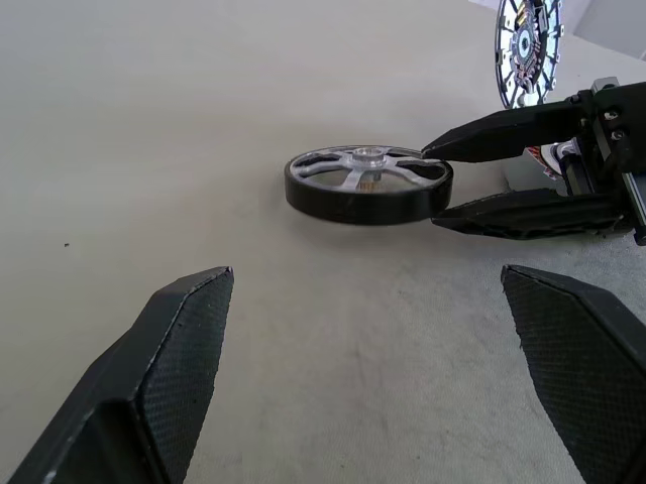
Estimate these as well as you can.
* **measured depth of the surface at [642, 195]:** 16 cm
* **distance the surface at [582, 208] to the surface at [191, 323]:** 17 cm
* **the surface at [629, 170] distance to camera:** 16 cm
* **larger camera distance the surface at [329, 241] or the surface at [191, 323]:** the surface at [329, 241]
